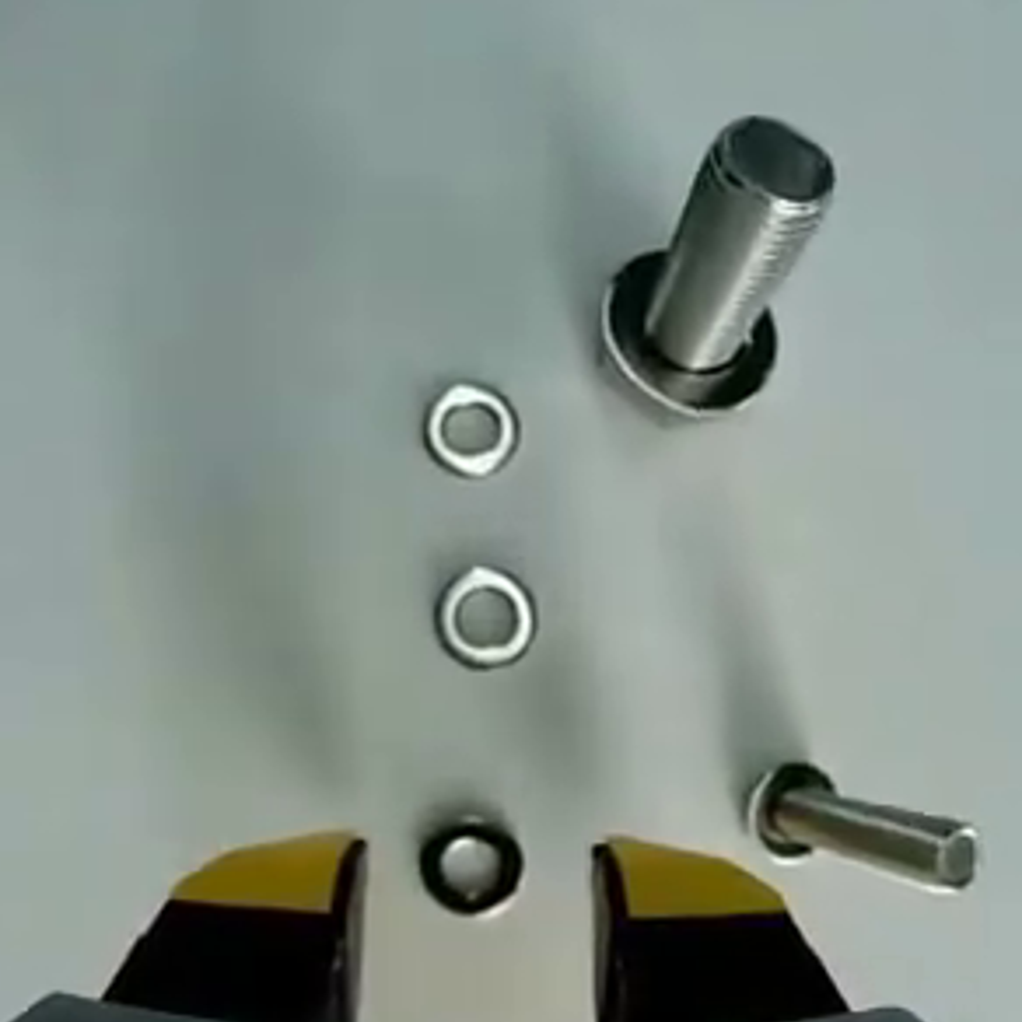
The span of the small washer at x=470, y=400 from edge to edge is 1.8 cm.
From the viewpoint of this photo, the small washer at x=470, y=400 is 14.9 cm away.
